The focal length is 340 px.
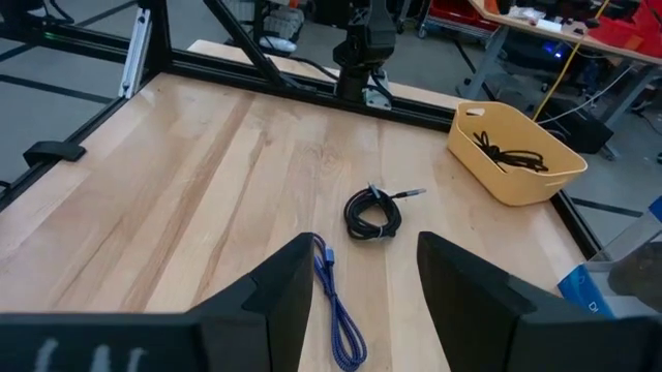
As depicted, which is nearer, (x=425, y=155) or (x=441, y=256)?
(x=441, y=256)

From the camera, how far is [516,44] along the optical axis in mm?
2769

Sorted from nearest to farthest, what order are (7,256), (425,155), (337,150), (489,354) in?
(489,354) → (7,256) → (337,150) → (425,155)

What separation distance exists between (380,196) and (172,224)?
25.5 centimetres

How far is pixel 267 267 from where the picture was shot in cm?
7.7

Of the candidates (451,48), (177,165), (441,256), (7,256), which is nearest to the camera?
(441,256)

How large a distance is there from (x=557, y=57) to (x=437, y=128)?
3.015 m

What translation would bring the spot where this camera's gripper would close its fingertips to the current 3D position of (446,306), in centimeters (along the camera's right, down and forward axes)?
(1.8, 1.2, -2.6)

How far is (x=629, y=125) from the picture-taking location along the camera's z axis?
3191mm

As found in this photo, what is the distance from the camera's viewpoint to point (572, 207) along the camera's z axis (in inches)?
20.36

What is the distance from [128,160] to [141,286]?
0.193 meters

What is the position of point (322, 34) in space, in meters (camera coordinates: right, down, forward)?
(-0.107, -1.521, 3.314)

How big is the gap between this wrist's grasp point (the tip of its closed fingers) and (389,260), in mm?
294

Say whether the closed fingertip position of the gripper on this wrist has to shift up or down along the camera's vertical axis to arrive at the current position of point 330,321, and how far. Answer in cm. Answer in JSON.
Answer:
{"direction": "down", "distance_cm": 11.2}

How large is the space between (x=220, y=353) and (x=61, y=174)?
46.5cm

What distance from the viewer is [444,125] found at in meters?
0.644

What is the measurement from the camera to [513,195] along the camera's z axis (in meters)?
0.499

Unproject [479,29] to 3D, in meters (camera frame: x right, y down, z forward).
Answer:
(1.660, -1.784, 3.742)

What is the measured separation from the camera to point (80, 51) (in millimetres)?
596

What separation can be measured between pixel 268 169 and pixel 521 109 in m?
3.067

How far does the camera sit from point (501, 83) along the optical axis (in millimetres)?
3216

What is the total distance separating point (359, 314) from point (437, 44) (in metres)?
4.150

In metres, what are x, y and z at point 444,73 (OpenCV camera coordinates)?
(1.075, -1.091, 3.202)

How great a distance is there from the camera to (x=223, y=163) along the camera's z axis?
456 mm

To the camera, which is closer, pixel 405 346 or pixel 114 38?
pixel 405 346

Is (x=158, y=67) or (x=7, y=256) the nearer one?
(x=7, y=256)

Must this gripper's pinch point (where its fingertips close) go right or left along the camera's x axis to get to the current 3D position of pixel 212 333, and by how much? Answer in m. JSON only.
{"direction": "left", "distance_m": 0.024}
